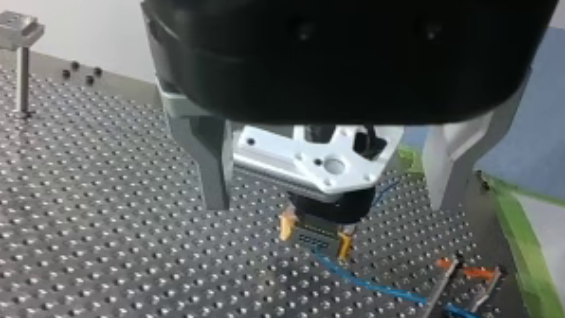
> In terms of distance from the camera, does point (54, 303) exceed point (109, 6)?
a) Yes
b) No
b
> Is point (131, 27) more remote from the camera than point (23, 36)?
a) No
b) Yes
b
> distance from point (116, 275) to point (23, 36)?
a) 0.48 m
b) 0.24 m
b
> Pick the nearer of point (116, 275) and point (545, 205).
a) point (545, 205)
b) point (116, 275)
b
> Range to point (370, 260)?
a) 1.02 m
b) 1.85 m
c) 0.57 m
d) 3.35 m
c
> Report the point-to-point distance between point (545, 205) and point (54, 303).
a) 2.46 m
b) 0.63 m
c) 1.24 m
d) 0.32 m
b
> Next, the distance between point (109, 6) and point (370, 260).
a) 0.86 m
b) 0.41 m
a
